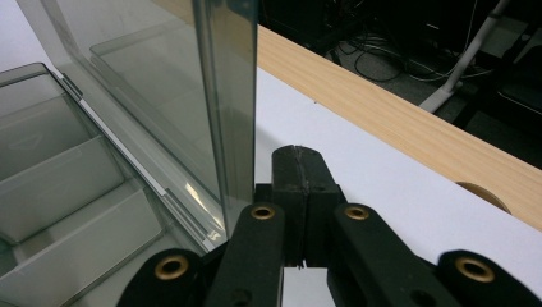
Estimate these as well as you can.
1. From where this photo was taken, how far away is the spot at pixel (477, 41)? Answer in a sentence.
The spot at pixel (477, 41) lies at roughly 1189 mm from the camera.
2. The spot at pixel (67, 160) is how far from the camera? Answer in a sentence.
Looking through the camera, the spot at pixel (67, 160) is about 141 mm away.
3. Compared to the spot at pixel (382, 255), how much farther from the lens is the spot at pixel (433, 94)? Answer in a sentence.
The difference in camera distance, the spot at pixel (433, 94) minus the spot at pixel (382, 255), is 1320 mm.
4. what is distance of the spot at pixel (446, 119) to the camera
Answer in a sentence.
From the lens, the spot at pixel (446, 119) is about 1285 mm away.
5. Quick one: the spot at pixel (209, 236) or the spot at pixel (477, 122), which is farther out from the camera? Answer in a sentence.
Between the spot at pixel (477, 122) and the spot at pixel (209, 236), the greater distance from the camera belongs to the spot at pixel (477, 122).
